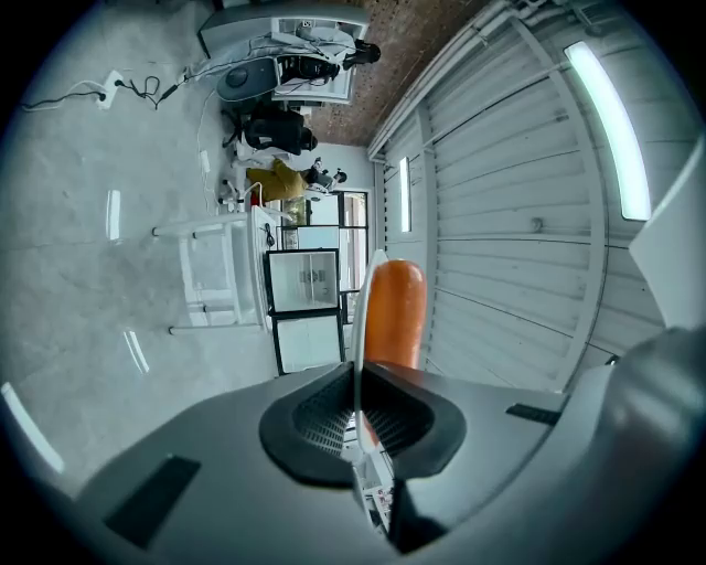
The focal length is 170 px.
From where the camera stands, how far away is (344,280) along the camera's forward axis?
13.818ft

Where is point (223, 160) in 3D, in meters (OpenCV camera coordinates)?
(-1.604, -1.472, 1.453)

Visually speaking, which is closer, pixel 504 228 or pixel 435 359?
pixel 504 228

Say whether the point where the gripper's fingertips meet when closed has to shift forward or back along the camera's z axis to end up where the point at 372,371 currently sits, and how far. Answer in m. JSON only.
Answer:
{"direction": "back", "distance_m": 0.020}

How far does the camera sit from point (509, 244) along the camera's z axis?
1264 mm

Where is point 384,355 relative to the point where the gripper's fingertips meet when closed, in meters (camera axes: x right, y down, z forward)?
(0.014, 0.002, 0.005)

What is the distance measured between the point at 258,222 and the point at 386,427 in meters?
1.087

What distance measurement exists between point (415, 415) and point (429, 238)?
2451mm

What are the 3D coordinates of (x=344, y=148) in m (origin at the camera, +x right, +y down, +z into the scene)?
(-0.239, -3.166, 3.365)

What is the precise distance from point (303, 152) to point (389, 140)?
190.8cm

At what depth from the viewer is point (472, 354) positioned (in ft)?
5.675

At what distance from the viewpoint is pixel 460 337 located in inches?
76.33

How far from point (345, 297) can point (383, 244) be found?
1646 millimetres

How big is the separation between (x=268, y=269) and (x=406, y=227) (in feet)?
6.793

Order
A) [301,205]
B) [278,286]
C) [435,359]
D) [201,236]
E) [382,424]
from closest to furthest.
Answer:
[382,424]
[278,286]
[201,236]
[435,359]
[301,205]

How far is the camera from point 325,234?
11.377 feet

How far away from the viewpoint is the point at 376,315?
0.117 m

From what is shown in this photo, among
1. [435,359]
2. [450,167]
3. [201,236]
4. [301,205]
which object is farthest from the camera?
[301,205]

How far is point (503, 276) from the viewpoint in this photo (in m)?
1.356

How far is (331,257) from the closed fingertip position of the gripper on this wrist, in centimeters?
99.5

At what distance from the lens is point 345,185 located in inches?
142.06

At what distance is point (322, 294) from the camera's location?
1.274 m

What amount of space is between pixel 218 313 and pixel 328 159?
3.787m

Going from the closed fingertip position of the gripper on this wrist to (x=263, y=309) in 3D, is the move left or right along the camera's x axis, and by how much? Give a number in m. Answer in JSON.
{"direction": "left", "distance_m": 0.561}

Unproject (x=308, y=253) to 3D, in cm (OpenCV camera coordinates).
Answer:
(-29.1, -17.3, 101.6)

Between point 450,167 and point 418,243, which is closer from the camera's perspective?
point 450,167

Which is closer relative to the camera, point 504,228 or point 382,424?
point 382,424
